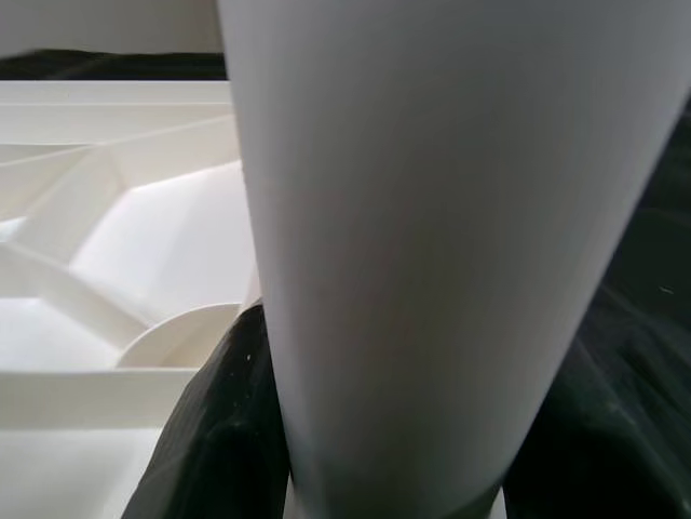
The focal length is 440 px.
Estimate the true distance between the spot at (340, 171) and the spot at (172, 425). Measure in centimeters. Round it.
About 4 centimeters.
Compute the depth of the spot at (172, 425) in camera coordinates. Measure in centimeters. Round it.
It's about 6 centimeters away.
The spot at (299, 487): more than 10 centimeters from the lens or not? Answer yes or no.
no
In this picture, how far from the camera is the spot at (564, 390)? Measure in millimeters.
I'd say 57 millimeters.
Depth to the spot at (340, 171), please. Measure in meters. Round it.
Looks like 0.05 meters.
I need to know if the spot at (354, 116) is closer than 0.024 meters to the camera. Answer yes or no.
no
